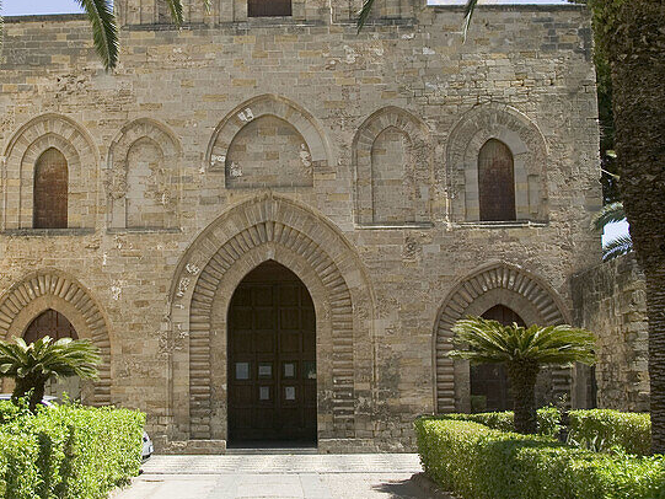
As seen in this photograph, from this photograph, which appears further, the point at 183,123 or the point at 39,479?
the point at 183,123

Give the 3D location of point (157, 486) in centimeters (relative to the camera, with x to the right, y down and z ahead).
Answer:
(-242, 328, 1553)

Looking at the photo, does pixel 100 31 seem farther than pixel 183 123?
No

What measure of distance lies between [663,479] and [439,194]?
603 inches

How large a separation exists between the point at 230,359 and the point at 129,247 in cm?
370

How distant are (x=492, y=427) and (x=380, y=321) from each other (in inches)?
242

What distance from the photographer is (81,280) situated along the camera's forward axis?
836 inches

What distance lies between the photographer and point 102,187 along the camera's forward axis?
2141 cm

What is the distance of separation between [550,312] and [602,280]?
1.91 m

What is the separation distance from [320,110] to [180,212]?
3363 millimetres

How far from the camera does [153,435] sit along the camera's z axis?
68.3 feet

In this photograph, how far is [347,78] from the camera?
21649 mm

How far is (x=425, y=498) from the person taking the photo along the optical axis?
14.1m

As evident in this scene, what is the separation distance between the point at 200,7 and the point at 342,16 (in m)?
2.83

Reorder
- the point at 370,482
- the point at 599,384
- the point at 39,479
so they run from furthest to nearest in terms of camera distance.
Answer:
the point at 599,384 → the point at 370,482 → the point at 39,479

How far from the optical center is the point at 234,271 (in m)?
21.4

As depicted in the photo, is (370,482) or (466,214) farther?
(466,214)

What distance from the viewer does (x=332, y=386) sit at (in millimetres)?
21277

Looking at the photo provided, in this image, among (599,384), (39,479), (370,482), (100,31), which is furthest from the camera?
(599,384)

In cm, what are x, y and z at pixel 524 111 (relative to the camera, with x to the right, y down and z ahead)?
(372, -270, 2189)

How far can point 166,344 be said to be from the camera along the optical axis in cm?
2105

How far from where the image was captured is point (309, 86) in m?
21.6

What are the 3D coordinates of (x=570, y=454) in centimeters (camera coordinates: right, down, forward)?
(185, 159, 896)
